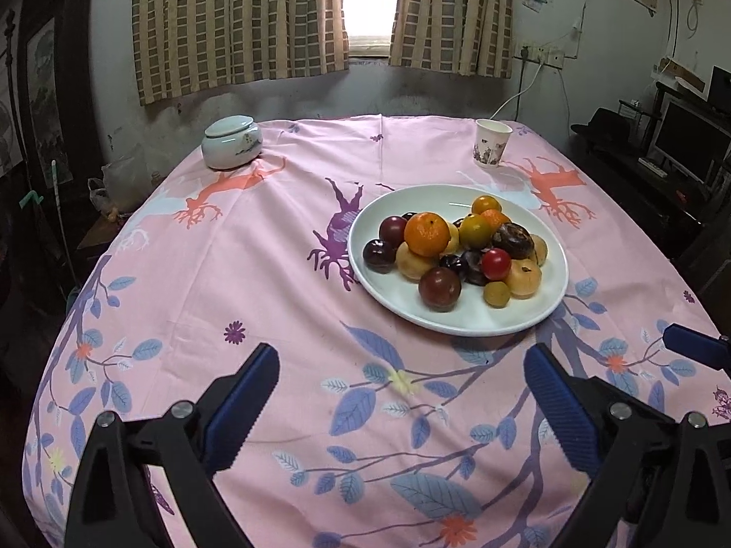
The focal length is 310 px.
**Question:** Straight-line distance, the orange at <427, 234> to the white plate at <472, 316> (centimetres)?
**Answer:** Approximately 9.3 centimetres.

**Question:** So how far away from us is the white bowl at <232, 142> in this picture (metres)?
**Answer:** Approximately 0.517 metres.

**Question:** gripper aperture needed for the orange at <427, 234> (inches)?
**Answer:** It's about 1.8 inches across.

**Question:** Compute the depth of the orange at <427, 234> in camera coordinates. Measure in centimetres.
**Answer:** About 30.1 centimetres from the camera.

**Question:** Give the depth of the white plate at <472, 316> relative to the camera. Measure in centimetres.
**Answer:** 30.2 centimetres from the camera.

